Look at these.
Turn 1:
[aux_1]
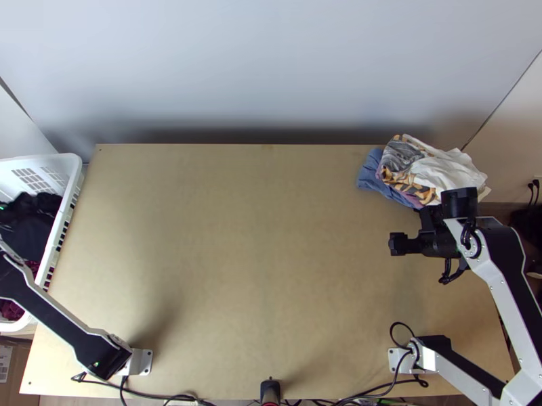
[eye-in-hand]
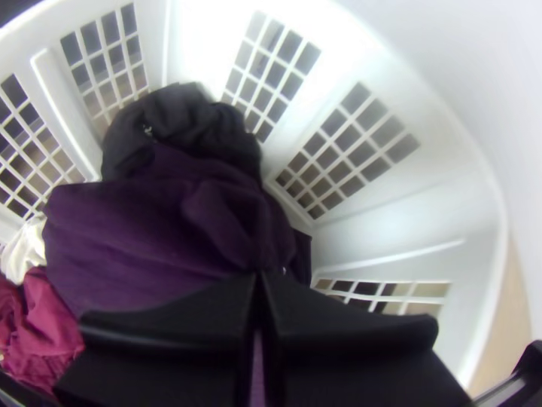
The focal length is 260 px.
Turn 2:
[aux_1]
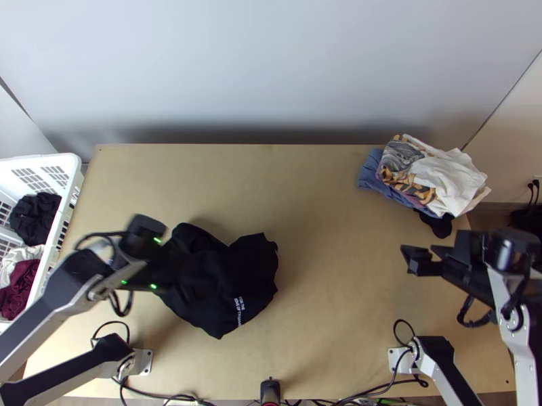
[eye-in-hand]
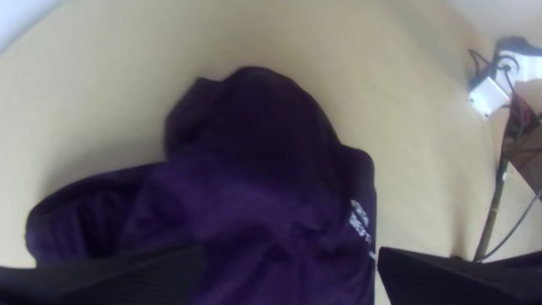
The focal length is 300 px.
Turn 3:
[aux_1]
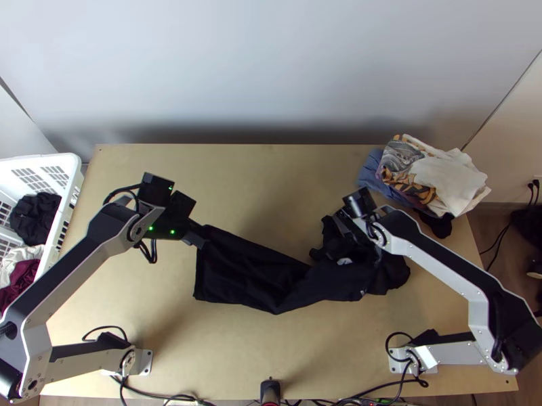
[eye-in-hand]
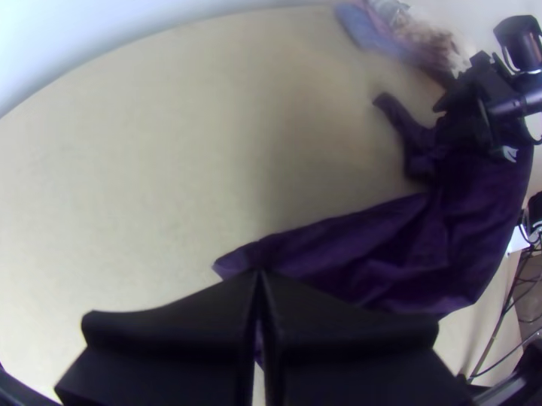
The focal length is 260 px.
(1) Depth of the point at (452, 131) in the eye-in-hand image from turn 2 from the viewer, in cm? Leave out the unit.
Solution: 40.1
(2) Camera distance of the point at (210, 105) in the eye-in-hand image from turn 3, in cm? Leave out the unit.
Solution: 29.9
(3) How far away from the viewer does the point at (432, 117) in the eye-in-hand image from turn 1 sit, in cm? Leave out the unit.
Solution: 17.9
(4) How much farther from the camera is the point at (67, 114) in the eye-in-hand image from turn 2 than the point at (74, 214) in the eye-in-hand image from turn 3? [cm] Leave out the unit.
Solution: 9.4
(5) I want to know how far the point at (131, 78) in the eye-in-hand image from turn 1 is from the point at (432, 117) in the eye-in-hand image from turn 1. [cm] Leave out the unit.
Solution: 30.7
